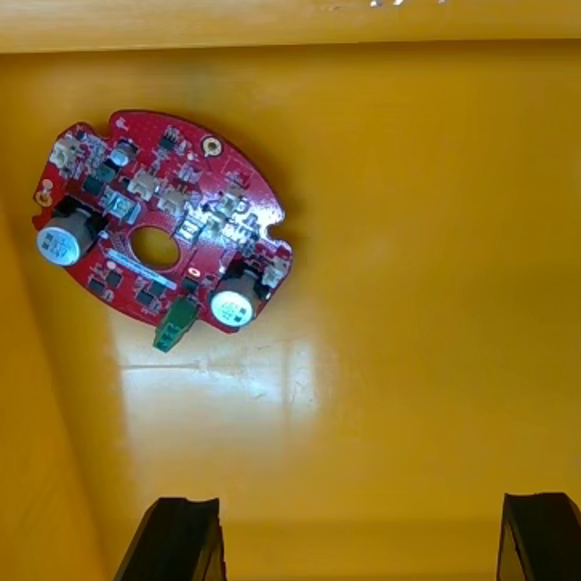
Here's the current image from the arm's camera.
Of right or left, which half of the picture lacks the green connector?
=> Right
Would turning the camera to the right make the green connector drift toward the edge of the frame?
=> Yes
